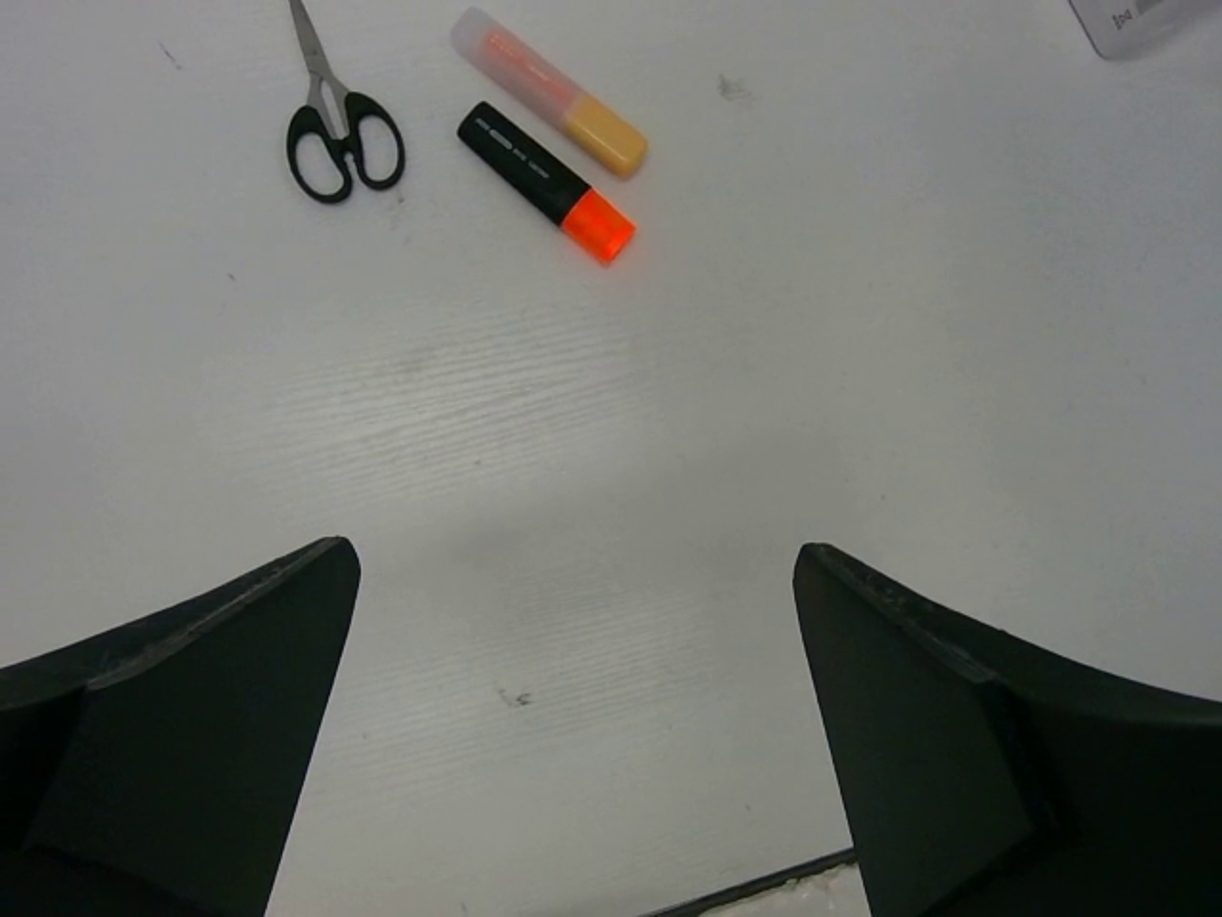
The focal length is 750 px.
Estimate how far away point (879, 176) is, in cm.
42.6
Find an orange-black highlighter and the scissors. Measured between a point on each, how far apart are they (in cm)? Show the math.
Orange-black highlighter: at (566, 199), depth: about 39.0 cm
Scissors: at (312, 123), depth: about 38.4 cm
Offset in the image plane: about 13.7 cm
Depth offset = 39.0 - 38.4 = 0.6 cm
Total distance = sqrt(offset in the image plane^2 + depth offset^2) = sqrt(13.7^2 + 0.6^2) = 13.7 cm
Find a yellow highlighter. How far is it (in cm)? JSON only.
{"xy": [482, 39], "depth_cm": 38.9}
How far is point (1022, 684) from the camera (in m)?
0.077
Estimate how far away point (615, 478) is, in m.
0.409
